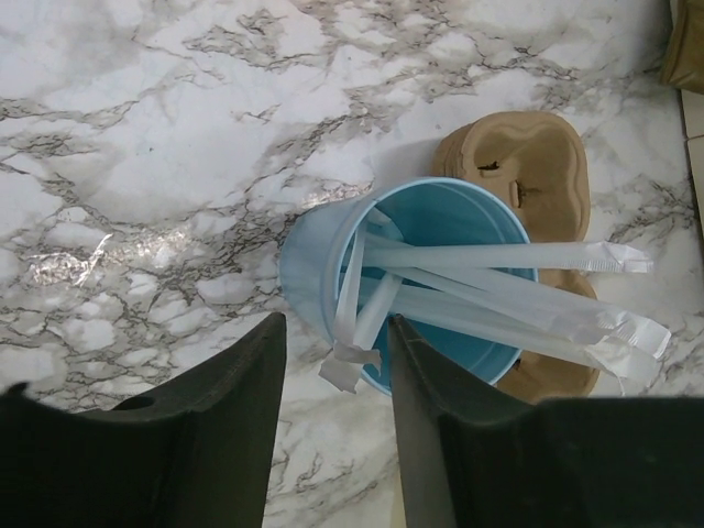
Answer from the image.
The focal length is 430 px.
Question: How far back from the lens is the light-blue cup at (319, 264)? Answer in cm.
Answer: 20.4 cm.

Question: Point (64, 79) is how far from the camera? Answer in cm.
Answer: 27.5 cm.

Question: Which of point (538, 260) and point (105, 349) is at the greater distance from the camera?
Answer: Point (105, 349).

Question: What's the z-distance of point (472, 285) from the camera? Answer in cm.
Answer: 22.0 cm.

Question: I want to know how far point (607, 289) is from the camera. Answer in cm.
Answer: 42.7 cm.

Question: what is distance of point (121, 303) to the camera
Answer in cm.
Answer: 29.6 cm.

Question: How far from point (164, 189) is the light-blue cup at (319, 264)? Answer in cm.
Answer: 15.9 cm.

